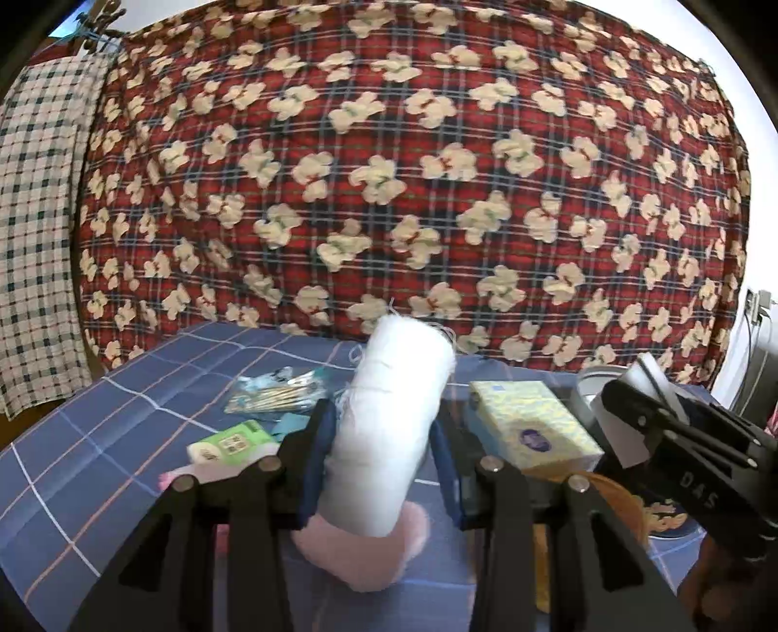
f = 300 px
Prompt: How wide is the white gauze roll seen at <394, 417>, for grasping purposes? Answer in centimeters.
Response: I'd say 3.1 cm.

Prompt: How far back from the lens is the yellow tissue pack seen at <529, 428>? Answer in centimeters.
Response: Approximately 21.6 cm.

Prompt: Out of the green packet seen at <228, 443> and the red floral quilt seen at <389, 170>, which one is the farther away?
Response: That would be the red floral quilt.

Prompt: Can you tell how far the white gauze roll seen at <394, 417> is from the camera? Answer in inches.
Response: Around 3.7 in.

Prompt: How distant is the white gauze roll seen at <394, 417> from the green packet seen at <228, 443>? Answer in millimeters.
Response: I get 176 mm.

